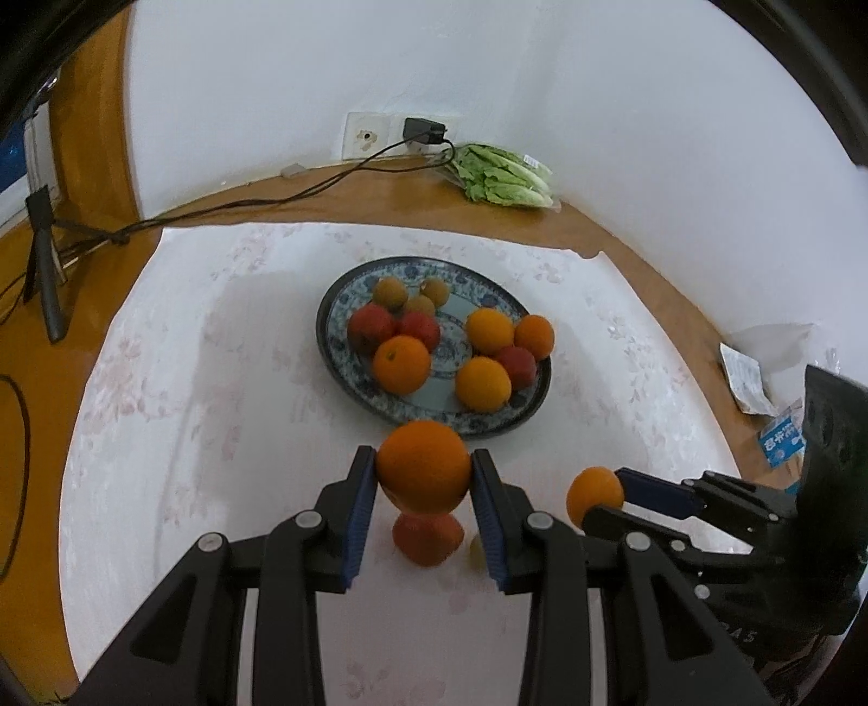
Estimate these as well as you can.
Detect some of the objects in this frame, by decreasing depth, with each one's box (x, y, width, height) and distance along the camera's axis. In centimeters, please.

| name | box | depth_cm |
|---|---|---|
| black power adapter | [403, 117, 43, 28] | 45.9 |
| clear plastic bag | [442, 143, 118, 68] | 45.7 |
| white wall socket | [342, 112, 119, 48] | 44.8 |
| small brown fruit | [419, 278, 31, 31] | 25.8 |
| small brown fruit | [372, 276, 37, 35] | 24.0 |
| small brown fruit | [404, 295, 32, 22] | 24.0 |
| red apple | [398, 311, 43, 41] | 21.8 |
| red apple | [495, 346, 42, 44] | 21.6 |
| blue patterned plate | [316, 256, 235, 183] | 21.5 |
| red apple | [347, 303, 49, 53] | 20.6 |

